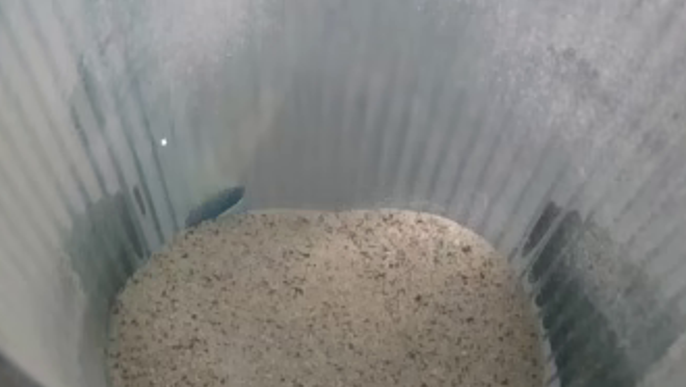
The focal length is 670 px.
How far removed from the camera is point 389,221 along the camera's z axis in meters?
0.173

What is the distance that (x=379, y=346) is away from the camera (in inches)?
6.02

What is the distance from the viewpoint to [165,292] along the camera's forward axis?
0.157 metres

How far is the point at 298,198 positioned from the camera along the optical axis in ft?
0.567

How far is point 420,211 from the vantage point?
17.4 centimetres

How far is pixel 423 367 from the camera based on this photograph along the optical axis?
0.151 metres
